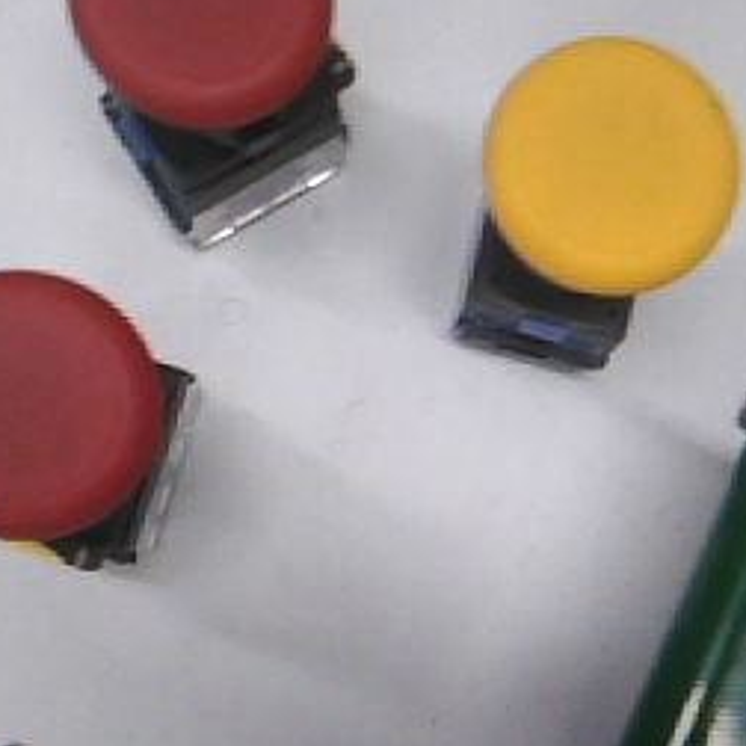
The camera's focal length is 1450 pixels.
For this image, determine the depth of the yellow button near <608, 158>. roughly 0.21 m
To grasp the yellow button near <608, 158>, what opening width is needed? roughly 0.04 m
